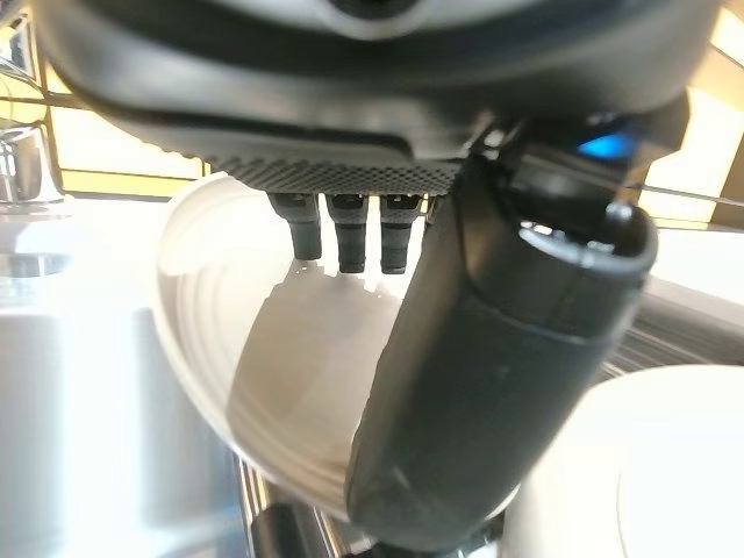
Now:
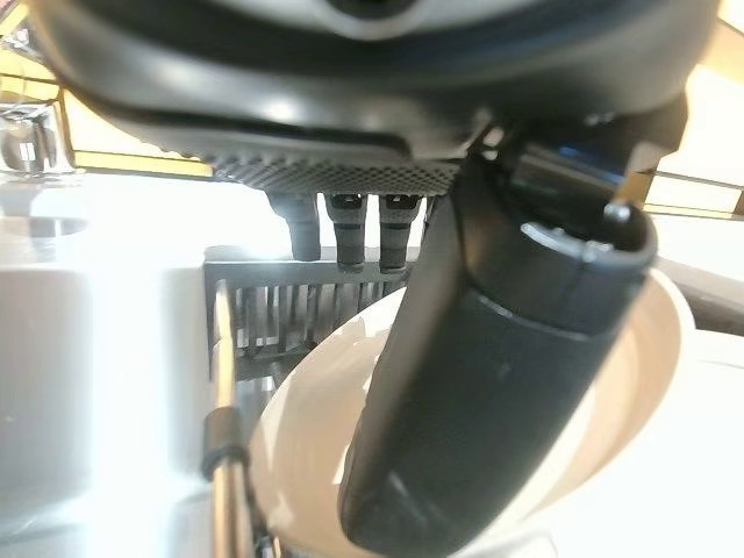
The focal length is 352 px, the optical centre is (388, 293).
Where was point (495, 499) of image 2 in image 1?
on the gripper
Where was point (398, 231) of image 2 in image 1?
on the gripper
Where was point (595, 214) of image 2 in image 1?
on the gripper
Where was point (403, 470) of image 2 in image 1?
on the gripper
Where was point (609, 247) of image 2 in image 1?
on the gripper
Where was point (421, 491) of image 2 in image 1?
on the gripper
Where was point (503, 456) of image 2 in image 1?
on the gripper
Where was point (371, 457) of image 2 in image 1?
on the gripper
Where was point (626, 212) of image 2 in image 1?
on the gripper
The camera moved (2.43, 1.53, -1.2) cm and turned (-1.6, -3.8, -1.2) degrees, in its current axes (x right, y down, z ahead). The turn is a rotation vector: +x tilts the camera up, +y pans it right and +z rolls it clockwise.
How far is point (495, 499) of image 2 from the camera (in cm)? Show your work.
Same point in image 1: it moves with the camera, so can't triangulate
Estimated depth: about 6.9 cm
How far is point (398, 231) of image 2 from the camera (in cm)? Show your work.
Same point in image 1: it moves with the camera, so can't triangulate
Estimated depth: about 14.4 cm
